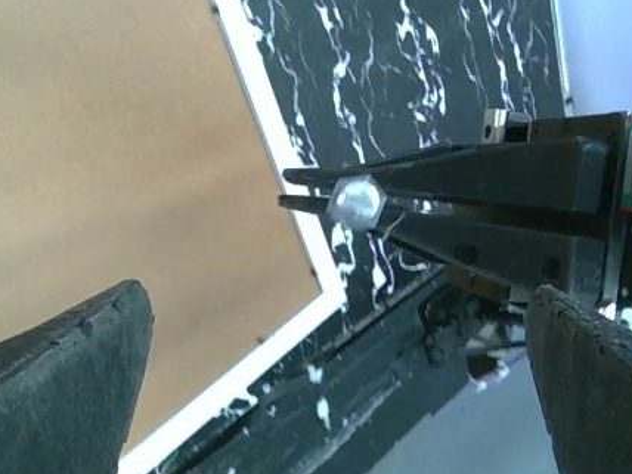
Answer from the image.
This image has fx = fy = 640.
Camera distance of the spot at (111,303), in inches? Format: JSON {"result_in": 4.9}
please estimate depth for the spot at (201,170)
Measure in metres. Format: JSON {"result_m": 0.393}
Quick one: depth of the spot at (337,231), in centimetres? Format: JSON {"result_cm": 50.5}
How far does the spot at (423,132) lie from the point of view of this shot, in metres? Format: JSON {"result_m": 0.560}
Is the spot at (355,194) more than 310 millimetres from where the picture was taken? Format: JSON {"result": false}
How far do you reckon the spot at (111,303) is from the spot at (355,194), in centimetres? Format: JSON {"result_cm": 12.1}
